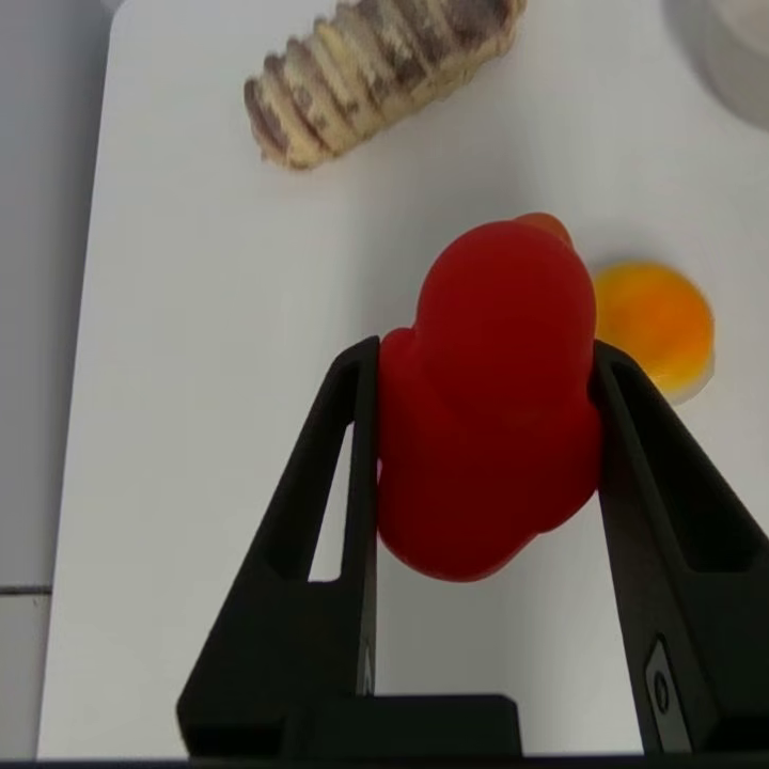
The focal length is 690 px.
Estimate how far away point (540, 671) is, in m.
0.277
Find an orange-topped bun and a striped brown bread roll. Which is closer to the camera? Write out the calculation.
Orange-topped bun: at (652, 325), depth ≈ 26.5 cm
Striped brown bread roll: at (382, 74), depth ≈ 34.0 cm
Depths: 26.5 < 34.0
Answer: orange-topped bun
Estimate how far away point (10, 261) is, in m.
0.371
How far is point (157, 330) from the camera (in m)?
0.377
